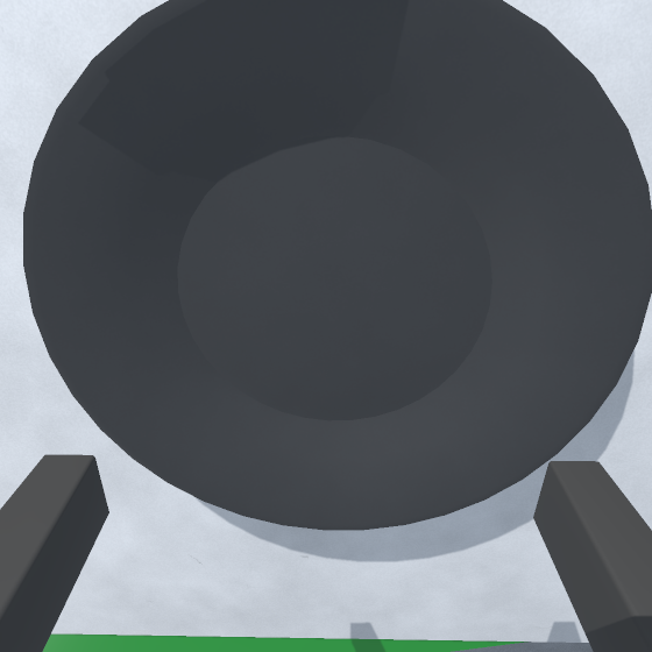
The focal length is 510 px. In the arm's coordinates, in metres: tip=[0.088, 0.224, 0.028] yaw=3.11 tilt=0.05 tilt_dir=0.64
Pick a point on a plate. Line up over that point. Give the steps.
Plate: pixel (339, 253)
Spot straight below the gripper: (334, 299)
Error right in the picture ≈ 0.000 m
Error up in the picture ≈ 0.016 m
Picture right, in the arm's axes = (cos(yaw), sin(yaw)) = (cos(3.11), sin(3.11)) = (-1.000, 0.032)
Picture up, in the arm's axes = (-sin(yaw), cos(yaw)) = (-0.032, -1.000)
Move = error right × picture right + error up × picture up = 0.000 × (-1.000, 0.032) + 0.016 × (-0.032, -1.000) = (-0.001, -0.016) m
New position = tip + move = (0.088, 0.224) + (-0.001, -0.016) = (0.087, 0.208) m
Distance to move = √((-0.001)² + (-0.016)²) = 0.016 m
Lined up already (within 0.02 m)? 0.016 < 0.02, so yes
